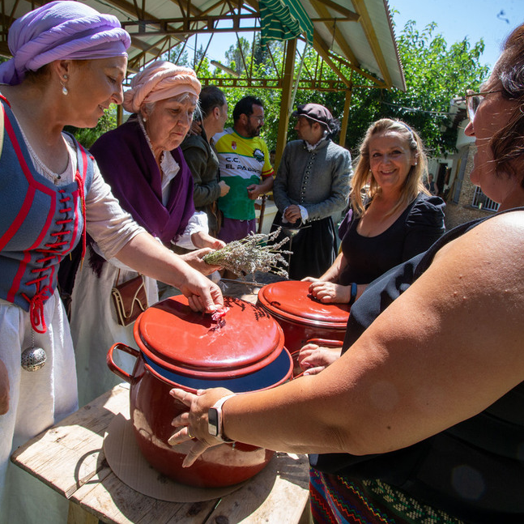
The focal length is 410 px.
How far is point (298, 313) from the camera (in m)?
1.62
